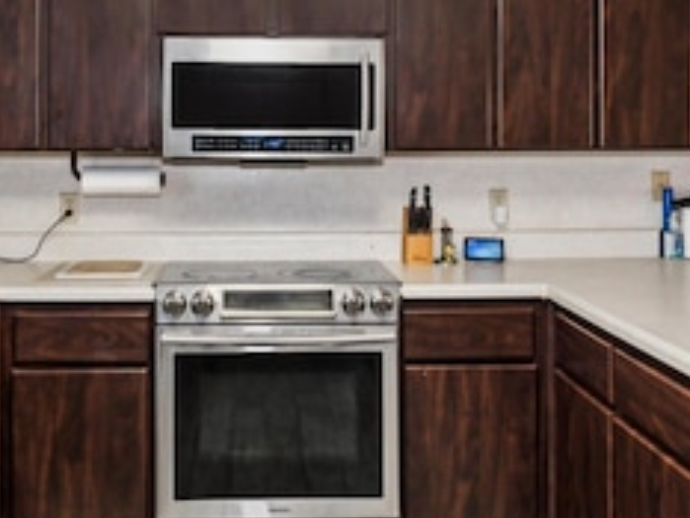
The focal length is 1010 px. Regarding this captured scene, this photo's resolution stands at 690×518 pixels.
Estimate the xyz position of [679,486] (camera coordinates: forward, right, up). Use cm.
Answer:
(227, 70, -47)

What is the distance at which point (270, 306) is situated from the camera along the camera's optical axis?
3.08 m

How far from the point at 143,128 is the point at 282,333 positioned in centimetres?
84

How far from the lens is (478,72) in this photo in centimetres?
334

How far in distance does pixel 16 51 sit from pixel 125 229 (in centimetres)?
75

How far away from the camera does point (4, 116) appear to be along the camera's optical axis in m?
3.23

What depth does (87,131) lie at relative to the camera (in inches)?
128

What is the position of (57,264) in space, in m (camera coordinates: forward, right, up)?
(3.49, -1.01, -0.02)

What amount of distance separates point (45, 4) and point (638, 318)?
6.75 ft

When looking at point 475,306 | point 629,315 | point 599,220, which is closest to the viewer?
point 629,315

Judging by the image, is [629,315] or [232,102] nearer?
[629,315]

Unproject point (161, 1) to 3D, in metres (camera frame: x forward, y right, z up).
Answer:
(3.22, -0.61, 0.85)

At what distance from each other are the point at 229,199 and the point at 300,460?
100 centimetres

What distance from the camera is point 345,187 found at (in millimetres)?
3639

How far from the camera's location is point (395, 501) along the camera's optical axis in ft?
10.3

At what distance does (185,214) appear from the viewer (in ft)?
11.8

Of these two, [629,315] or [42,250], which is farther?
[42,250]

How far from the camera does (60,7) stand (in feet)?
10.5

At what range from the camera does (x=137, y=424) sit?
3.08m

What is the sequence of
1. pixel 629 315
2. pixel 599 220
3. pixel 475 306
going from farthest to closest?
pixel 599 220, pixel 475 306, pixel 629 315

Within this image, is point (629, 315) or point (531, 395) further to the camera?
point (531, 395)

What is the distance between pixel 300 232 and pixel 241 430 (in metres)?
0.83

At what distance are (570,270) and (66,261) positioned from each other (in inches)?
68.2
